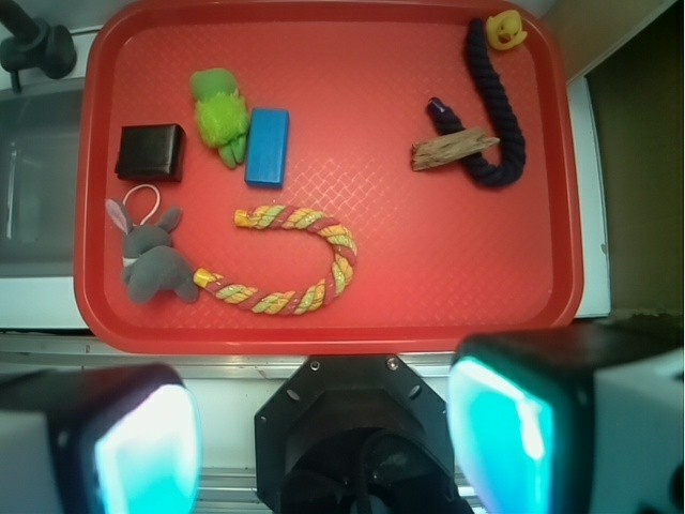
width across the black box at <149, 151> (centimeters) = 4.9
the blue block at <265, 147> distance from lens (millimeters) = 267
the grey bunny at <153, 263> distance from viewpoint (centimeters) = 24.4
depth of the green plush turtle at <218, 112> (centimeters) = 25.5
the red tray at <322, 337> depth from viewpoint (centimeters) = 26.2
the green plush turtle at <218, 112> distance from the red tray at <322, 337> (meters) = 0.182
